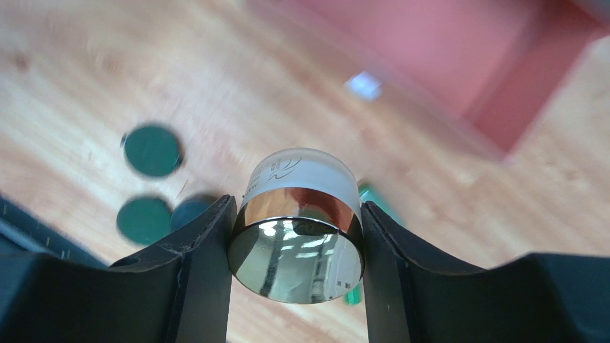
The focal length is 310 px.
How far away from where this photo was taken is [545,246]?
333 millimetres

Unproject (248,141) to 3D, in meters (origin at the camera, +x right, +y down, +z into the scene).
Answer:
(-0.051, -0.028, 0.298)

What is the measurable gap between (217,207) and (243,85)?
190 millimetres

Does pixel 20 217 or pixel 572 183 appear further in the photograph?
pixel 572 183

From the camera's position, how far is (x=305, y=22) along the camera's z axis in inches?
11.19

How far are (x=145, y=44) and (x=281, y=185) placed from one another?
0.803ft

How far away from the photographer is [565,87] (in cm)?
30.8

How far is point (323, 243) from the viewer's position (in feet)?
0.353

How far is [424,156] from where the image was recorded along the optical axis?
1.018ft

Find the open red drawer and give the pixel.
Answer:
(458, 57)

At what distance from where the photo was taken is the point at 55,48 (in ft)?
0.905

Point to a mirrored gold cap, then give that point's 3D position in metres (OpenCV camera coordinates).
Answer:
[304,178], at (0.001, 0.003, 0.118)

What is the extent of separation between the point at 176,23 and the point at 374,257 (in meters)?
0.276

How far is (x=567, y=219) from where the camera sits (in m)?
0.330

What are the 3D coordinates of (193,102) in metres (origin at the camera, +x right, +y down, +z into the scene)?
(-0.101, -0.065, 0.290)

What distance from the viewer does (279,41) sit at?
0.286 metres

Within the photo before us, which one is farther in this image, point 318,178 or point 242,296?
point 242,296

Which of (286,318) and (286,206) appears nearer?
(286,206)

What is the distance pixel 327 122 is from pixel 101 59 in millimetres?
217
